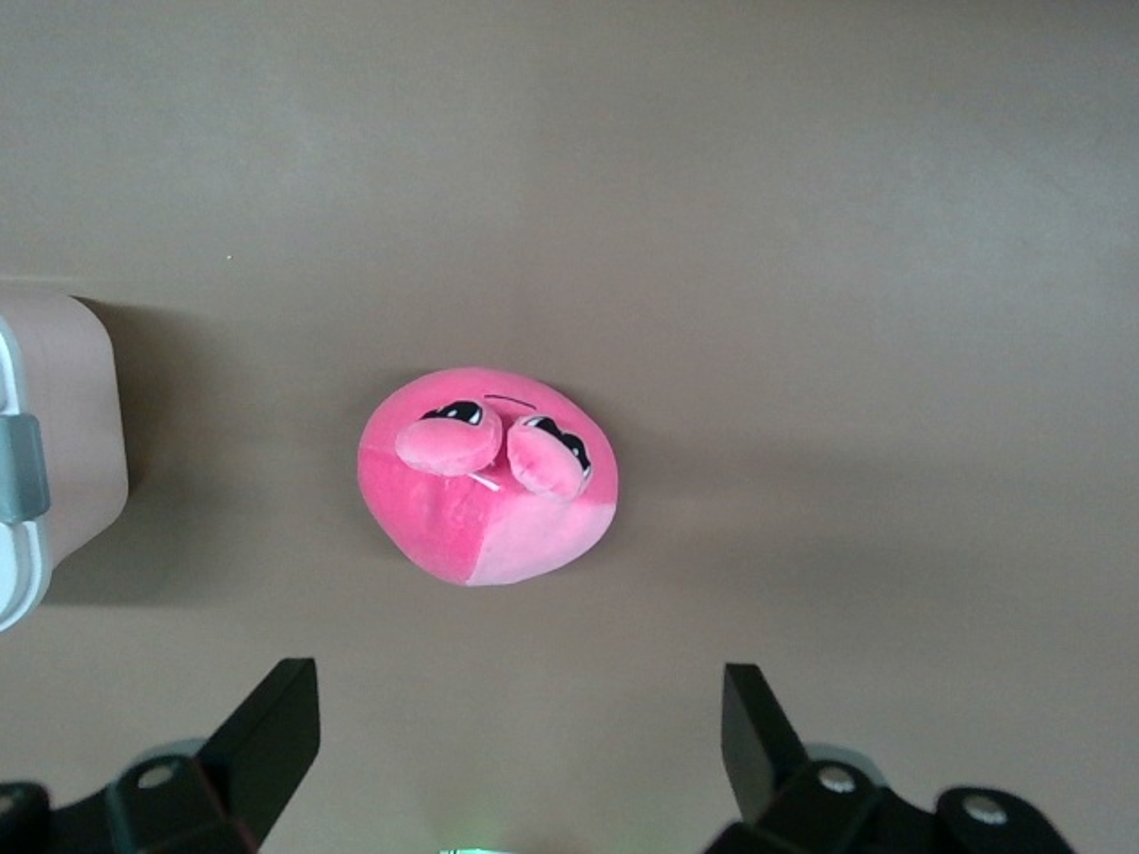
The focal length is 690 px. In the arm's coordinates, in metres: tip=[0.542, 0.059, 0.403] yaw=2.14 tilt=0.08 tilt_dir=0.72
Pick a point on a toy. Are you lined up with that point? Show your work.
Toy: at (490, 499)
Going straight down, the gripper lands at: (545, 454)
Gap right in the image ≈ -0.035 m
Gap up in the image ≈ -0.035 m
Image right, in the arm's axes = (cos(yaw), sin(yaw)) = (cos(2.14), sin(2.14)) = (-0.539, 0.842)
Image up, in the arm's axes = (-sin(yaw), cos(yaw)) = (-0.842, -0.539)
Move = gap right × image right + gap up × image up = -0.035 × (-0.539, 0.842) + (-0.035) × (-0.842, -0.539) = (0.048, -0.011) m
Goal = tip + move = (0.542, 0.059) + (0.048, -0.011) = (0.590, 0.048) m
Length of the move = √(0.048² + (-0.011)²) = 0.049 m
Lined up (within 0.02 m)? 0.049 ≥ 0.02, so no
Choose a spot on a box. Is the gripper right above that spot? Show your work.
Box: at (45, 472)
Going straight down, the gripper lands at: (545, 454)
Gap right in the image ≈ -0.310 m
Gap up in the image ≈ -0.013 m
Image right, in the arm's axes = (cos(yaw), sin(yaw)) = (cos(2.14), sin(2.14)) = (-0.539, 0.842)
Image up, in the arm's axes = (-sin(yaw), cos(yaw)) = (-0.842, -0.539)
Move = gap right × image right + gap up × image up = -0.310 × (-0.539, 0.842) + (-0.013) × (-0.842, -0.539) = (0.178, -0.254) m
Goal = tip + move = (0.542, 0.059) + (0.178, -0.254) = (0.720, -0.195) m
Length of the move = √(0.178² + (-0.254)²) = 0.310 m
Lined up (within 0.02 m)? 0.310 ≥ 0.02, so no
